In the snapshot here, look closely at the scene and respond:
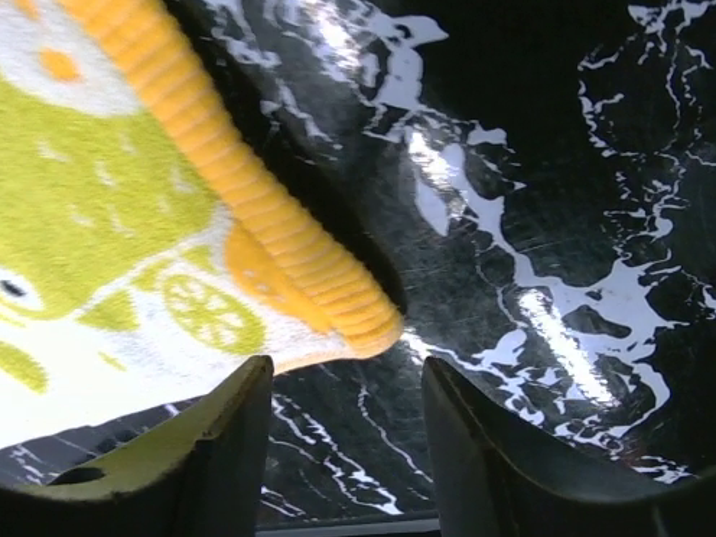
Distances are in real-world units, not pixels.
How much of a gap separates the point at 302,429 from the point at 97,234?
0.110 m

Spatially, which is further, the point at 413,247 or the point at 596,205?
the point at 413,247

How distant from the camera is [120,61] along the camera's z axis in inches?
4.92

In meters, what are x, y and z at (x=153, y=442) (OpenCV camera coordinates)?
(-0.033, 0.028, 0.089)

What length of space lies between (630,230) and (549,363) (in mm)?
52

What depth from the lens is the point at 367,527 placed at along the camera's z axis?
0.285 meters

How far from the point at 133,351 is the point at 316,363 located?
73mm

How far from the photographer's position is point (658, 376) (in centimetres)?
15.8

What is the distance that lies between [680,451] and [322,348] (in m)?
0.120

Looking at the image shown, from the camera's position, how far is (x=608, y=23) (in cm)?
10.3

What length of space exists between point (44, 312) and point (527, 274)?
6.86 inches

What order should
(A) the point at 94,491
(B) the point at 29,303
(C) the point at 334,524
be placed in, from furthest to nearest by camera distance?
(C) the point at 334,524, (B) the point at 29,303, (A) the point at 94,491

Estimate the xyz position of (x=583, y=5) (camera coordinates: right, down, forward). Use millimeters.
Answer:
(40, -46, 102)

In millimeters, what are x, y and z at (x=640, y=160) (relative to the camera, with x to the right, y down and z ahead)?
(58, -22, 118)

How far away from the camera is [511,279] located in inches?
5.81

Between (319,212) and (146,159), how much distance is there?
4.6cm

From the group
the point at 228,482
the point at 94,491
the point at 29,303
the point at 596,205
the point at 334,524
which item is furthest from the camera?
the point at 334,524

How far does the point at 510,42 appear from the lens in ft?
0.357

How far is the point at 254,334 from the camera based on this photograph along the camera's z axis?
0.186 m

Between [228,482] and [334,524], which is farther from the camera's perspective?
[334,524]

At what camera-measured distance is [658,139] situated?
11.4cm

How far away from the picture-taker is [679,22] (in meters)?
0.100

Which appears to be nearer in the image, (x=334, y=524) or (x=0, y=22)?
(x=0, y=22)
